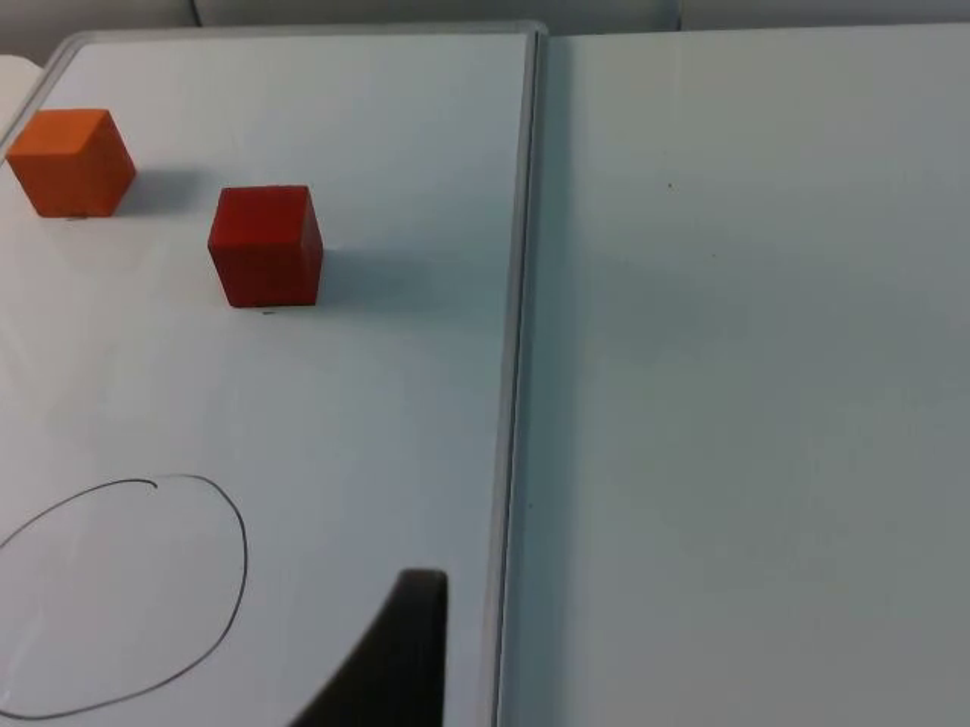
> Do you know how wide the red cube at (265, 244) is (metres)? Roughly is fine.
0.07 metres
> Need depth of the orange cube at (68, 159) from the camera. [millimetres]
576 millimetres
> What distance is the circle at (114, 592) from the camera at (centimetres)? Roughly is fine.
43 centimetres
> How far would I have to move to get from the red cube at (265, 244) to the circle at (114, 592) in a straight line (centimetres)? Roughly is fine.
19 centimetres
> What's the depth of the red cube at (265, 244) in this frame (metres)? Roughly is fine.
0.50 metres
